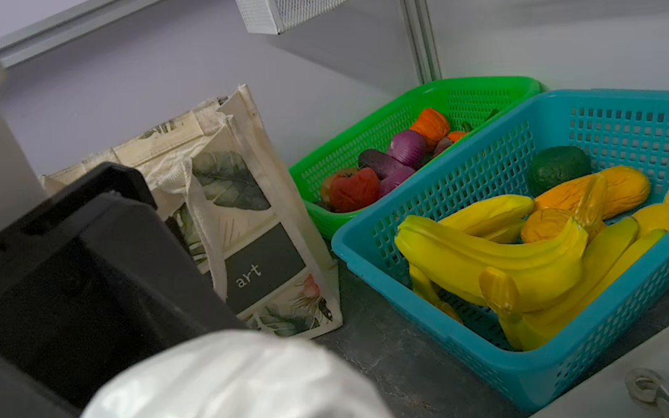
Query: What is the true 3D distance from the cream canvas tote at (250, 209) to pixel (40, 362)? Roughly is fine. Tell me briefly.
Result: Around 31 centimetres.
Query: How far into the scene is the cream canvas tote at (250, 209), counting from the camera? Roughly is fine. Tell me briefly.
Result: About 42 centimetres from the camera.
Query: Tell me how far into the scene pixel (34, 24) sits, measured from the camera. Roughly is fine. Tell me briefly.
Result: It's about 55 centimetres away.
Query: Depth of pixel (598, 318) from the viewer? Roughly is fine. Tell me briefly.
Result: Depth: 24 centimetres.
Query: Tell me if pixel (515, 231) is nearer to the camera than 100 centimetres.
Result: yes
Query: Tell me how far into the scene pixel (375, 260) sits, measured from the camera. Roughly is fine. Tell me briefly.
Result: I'd estimate 46 centimetres.
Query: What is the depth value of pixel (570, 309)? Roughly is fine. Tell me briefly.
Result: Looks like 34 centimetres.
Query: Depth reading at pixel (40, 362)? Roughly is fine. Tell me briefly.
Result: Looks like 11 centimetres.
